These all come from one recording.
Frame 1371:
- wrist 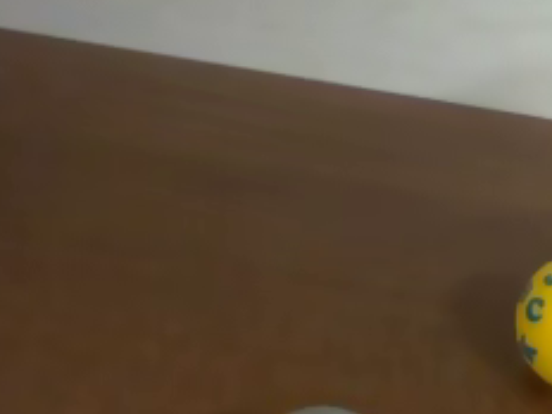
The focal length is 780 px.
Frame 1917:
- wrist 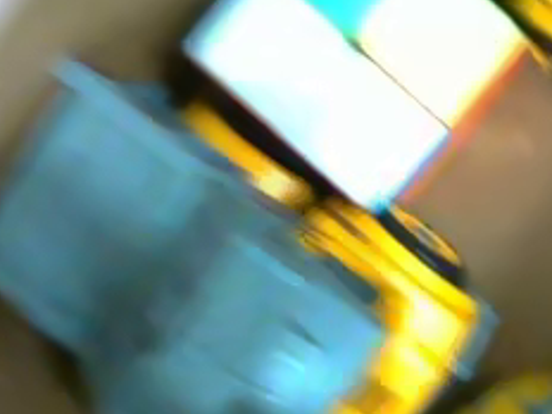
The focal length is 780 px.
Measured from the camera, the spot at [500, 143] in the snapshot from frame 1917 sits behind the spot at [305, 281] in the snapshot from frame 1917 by 61 mm.
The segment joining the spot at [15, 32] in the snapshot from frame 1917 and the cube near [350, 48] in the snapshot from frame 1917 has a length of 61 mm.
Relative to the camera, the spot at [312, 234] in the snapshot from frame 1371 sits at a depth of 442 mm.
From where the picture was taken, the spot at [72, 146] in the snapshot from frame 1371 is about 520 mm away.
